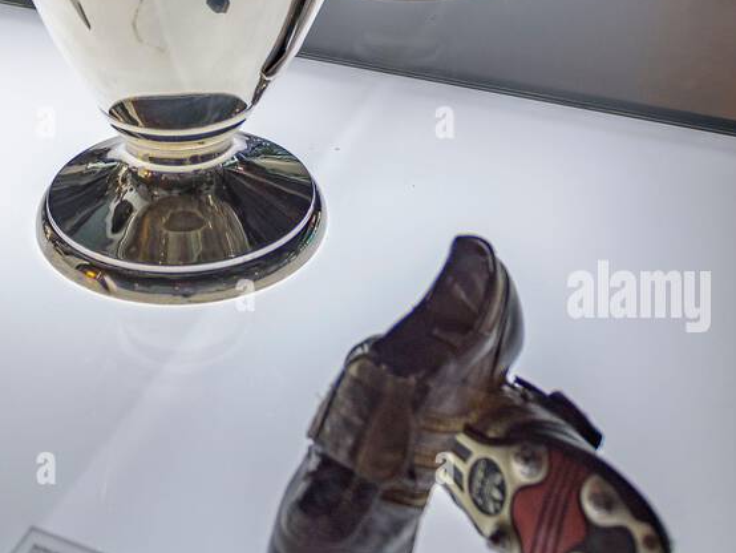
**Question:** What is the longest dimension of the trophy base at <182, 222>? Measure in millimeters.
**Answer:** 251 mm

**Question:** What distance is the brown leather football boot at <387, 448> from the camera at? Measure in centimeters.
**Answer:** 129.5 cm

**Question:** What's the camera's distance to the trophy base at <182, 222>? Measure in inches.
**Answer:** 61.4 in

